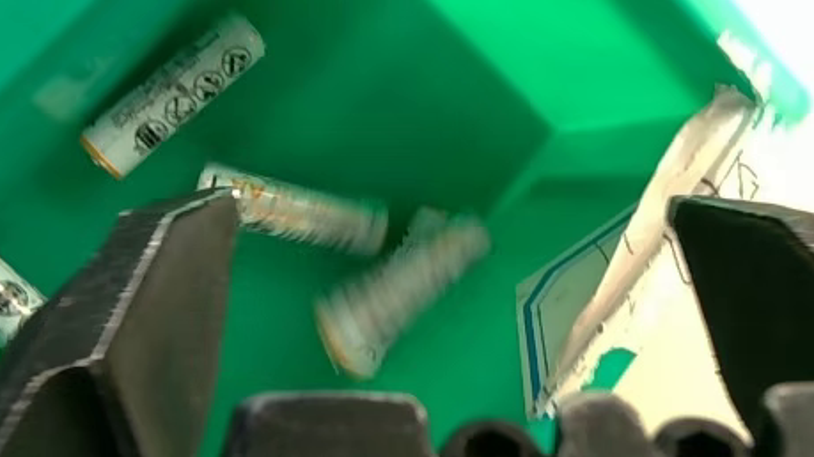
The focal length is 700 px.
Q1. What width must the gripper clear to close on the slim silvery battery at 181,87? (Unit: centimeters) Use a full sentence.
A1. To fit around the slim silvery battery at 181,87, the fingers should spread 1.5 centimeters.

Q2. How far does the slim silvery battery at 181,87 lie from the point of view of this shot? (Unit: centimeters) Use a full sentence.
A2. Along the camera's viewing axis, the slim silvery battery at 181,87 is 19.1 centimeters out.

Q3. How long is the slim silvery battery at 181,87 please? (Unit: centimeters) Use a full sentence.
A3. The true length of the slim silvery battery at 181,87, not its pixel size, is 5.6 centimeters.

